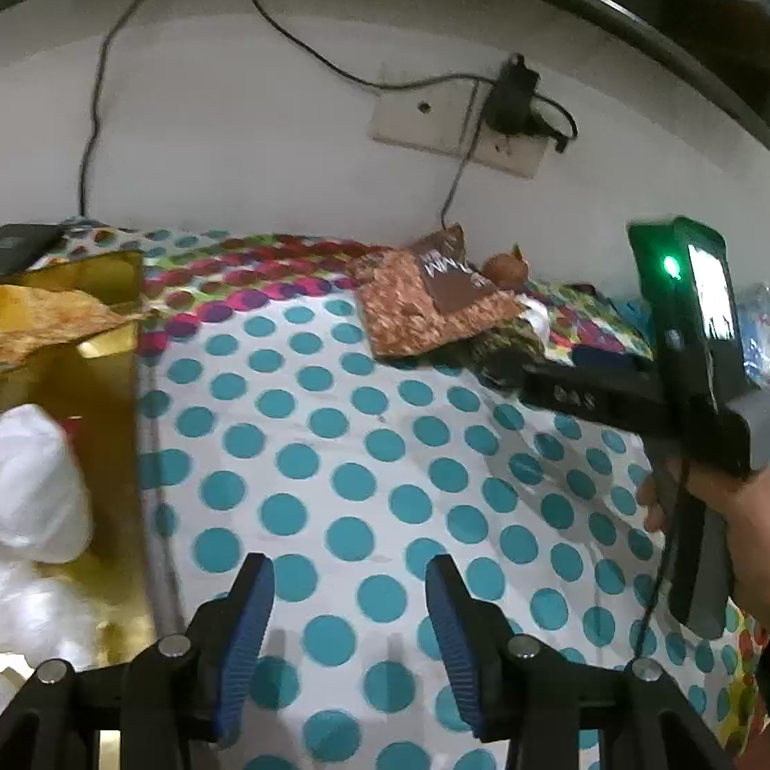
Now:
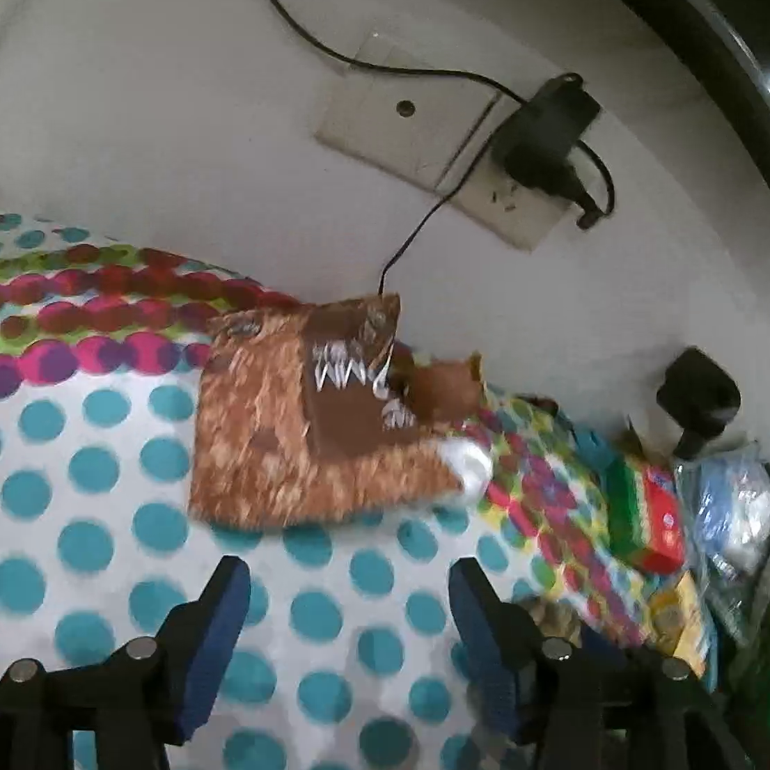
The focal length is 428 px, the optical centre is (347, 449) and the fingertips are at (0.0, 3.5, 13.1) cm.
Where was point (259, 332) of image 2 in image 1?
[383, 260]
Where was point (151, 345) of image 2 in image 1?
[311, 282]
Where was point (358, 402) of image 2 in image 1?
[456, 278]
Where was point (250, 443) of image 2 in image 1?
[401, 313]
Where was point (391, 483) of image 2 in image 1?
[488, 316]
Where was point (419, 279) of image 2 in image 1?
[467, 215]
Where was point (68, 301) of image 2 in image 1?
[241, 268]
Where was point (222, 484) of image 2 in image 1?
[391, 337]
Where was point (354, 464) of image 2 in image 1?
[463, 312]
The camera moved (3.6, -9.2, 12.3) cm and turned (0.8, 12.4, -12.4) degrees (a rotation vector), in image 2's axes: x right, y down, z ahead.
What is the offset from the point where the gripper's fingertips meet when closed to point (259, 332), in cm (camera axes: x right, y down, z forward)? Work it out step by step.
Same point in image 1: (383, 260)
Lens distortion: too large to triangulate
Depth ≈ 21.1 cm
Right of the camera ≈ -4.6 cm
Down from the camera ≈ -6.0 cm
Offset = (right, down, depth) - fingertips = (-4.6, -6.0, 21.1) - (0.0, 3.5, 13.1) = (-4.6, -9.5, 8.0) cm
If I closed now, would that point be between the fingertips? no
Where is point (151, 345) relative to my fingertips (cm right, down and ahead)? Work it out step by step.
Same point in image 1: (311, 282)
Lens distortion: too large to triangulate
Depth ≈ 21.9 cm
Right of the camera ≈ -11.1 cm
Down from the camera ≈ -5.9 cm
Offset = (right, down, depth) - fingertips = (-11.1, -5.9, 21.9) - (0.0, 3.5, 13.1) = (-11.1, -9.4, 8.8) cm
If I closed now, would that point be between the fingertips? no
